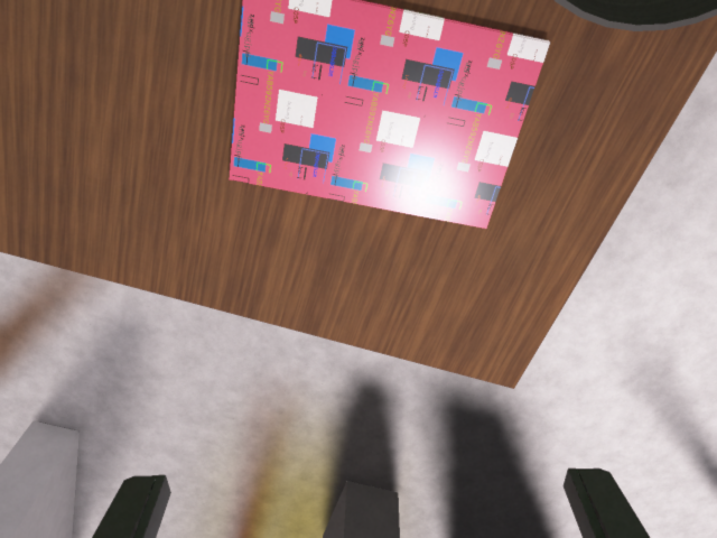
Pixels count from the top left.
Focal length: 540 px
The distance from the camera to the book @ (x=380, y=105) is 34.7 cm.
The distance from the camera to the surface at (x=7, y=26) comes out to 33.9 cm.
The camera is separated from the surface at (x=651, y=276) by 144.9 cm.
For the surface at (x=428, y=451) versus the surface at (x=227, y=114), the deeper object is the surface at (x=428, y=451).
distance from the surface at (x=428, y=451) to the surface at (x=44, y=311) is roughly 126.8 cm
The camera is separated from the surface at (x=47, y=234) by 41.1 cm.
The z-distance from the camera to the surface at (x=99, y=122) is 36.7 cm.
